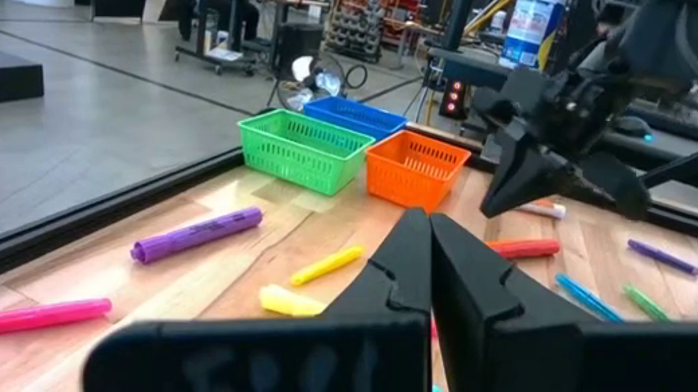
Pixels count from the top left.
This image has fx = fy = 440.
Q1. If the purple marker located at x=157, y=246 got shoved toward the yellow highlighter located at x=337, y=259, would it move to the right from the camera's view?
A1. Yes.

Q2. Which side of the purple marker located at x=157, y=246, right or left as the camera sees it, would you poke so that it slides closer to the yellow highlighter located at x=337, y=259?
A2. Left.

